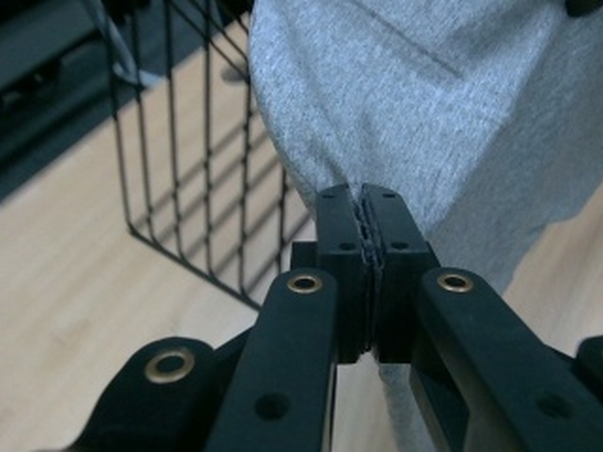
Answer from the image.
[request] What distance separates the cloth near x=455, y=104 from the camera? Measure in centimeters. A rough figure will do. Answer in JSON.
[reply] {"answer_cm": 15}
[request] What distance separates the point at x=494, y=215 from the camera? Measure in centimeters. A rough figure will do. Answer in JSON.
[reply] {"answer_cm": 17}
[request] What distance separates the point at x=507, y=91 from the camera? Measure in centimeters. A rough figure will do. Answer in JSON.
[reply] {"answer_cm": 15}
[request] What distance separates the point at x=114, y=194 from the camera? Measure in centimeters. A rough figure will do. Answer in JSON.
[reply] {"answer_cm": 38}
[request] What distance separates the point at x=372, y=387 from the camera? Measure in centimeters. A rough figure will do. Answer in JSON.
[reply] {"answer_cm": 24}
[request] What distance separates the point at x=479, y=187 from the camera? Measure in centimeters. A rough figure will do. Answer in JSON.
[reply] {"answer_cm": 16}
